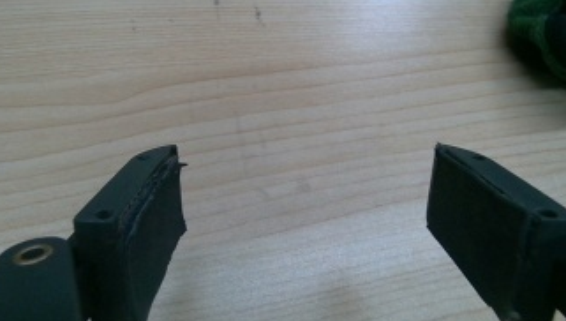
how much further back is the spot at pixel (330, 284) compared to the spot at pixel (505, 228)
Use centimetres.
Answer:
Looks like 6.0 cm.
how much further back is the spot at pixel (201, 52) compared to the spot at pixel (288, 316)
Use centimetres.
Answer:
Looks like 5.4 cm.
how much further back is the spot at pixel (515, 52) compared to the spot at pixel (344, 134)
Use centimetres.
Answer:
Looks like 4.3 cm.
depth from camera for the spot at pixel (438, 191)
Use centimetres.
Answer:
Somewhere near 10.0 cm.
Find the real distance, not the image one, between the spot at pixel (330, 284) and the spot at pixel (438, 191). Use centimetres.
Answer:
Somewhere around 5.6 cm.
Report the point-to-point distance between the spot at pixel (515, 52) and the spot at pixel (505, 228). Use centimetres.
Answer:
Somewhere around 17.5 cm.
